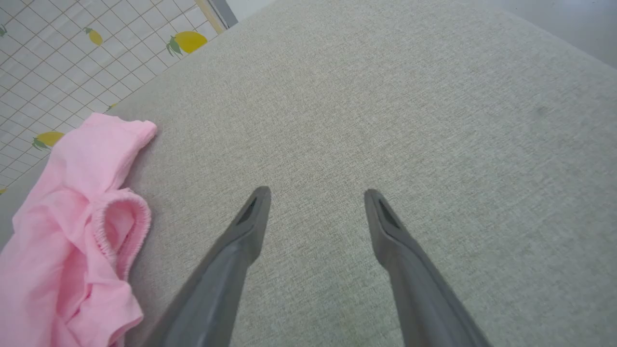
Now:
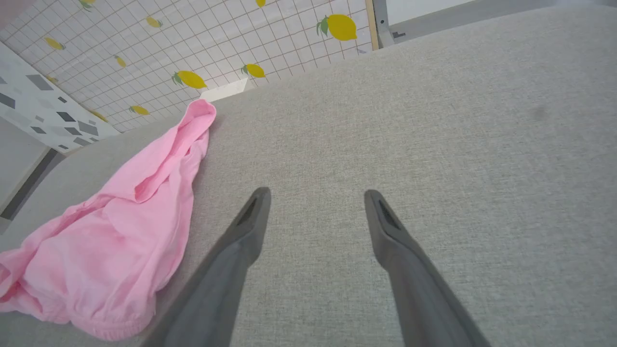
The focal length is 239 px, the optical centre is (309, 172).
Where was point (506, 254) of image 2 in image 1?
[254, 183]
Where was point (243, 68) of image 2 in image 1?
[109, 110]
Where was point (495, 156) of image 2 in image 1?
[250, 110]
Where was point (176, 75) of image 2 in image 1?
[36, 139]
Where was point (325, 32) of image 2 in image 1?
[178, 51]
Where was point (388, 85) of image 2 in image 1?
[185, 80]
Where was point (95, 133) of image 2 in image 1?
out of view
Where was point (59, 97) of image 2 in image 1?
out of view
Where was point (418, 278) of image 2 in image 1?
on the gripper
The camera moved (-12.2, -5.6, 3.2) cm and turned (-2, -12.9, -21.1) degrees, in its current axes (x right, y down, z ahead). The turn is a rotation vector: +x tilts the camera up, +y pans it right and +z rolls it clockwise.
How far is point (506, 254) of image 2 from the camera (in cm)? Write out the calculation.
Same point in image 1: (254, 183)
Lens distortion: small
Corrected for the turn = (254, 183) rotated by (2, 12.9, 21.1) degrees = (309, 164)
Shift in x = 309 − 506 = -197 px
Pixels from centre = 309 − 309 = 0 px
Depth = (focal length × move right − pixels from centre × move ahead) ÷ shift = (239 × (-12.2) − 0 × 3.2) ÷ (-197) = (-2915.8 − 0) ÷ (-197) = -2915.8 ÷ (-197) = 14.8 cm
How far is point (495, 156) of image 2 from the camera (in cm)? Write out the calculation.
Same point in image 1: (250, 110)
Lens distortion: small
Corrected for the turn = (250, 110) rotated by (2, 12.9, 21.1) degrees = (331, 95)
Shift in x = 331 − 495 = -164 px
Pixels from centre = 331 − 309 = 22 px
Depth = (focal length × move right − pixels from centre × move ahead) ÷ shift = (239 × (-12.2) − 22 × 3.2) ÷ (-164) = (-2915.8 − 70.4) ÷ (-164) = -2986.2 ÷ (-164) = 18.2 cm
